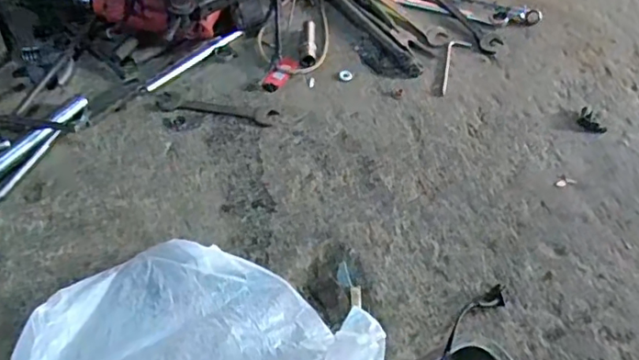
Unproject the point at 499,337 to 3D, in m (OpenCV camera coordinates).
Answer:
(0.189, 0.165, 0.569)

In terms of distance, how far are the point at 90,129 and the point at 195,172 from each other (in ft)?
0.494

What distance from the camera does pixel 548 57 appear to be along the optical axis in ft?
2.708

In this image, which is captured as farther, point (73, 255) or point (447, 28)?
point (447, 28)

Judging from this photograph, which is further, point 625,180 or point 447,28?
point 447,28

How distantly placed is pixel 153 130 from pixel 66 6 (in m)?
0.262

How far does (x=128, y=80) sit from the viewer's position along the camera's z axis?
73.9 cm

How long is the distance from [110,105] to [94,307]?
0.305 metres

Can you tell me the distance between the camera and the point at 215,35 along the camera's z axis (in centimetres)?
76.2

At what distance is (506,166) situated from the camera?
0.702 meters

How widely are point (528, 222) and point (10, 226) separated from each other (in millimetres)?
598

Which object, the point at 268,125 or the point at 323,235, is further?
the point at 268,125

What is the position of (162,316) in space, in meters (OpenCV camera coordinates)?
(-0.151, 0.130, 0.518)

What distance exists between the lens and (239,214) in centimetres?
63.2

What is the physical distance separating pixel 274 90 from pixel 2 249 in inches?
14.92

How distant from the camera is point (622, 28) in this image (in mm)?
870

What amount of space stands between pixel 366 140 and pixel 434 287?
0.212 m

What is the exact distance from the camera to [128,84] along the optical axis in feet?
2.370

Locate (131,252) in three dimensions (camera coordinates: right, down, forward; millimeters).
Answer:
(-208, 80, 600)

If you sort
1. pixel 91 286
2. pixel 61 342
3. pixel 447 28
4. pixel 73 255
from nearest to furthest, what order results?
pixel 61 342 < pixel 91 286 < pixel 73 255 < pixel 447 28

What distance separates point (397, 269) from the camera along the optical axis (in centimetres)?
60.7

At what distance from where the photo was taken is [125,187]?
2.106ft

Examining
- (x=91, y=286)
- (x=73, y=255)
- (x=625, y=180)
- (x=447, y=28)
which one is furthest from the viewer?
(x=447, y=28)
